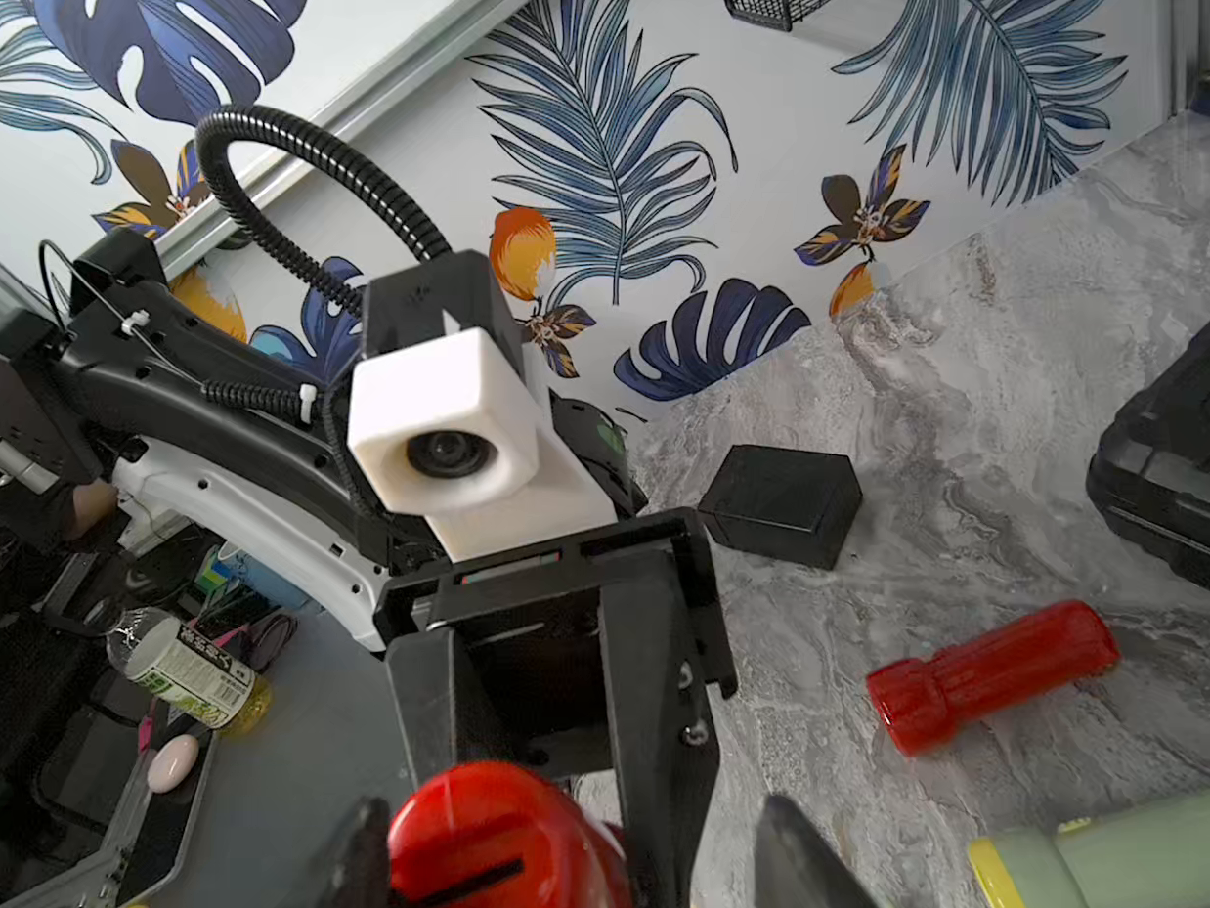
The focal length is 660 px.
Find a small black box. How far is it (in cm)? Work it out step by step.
Position in the image: (777, 505)
Endpoints: (712, 484), (854, 517)
Apparent span = sqrt((854 - 712)^2 + (517 - 484)^2) = 146 px
Real span ≈ 11.0 cm
Distance = focal length * real span / apparent span = 660 * 11.0 / 146 = 49.7 cm
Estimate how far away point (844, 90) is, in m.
0.62
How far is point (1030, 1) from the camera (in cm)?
59.7
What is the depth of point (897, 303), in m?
0.64
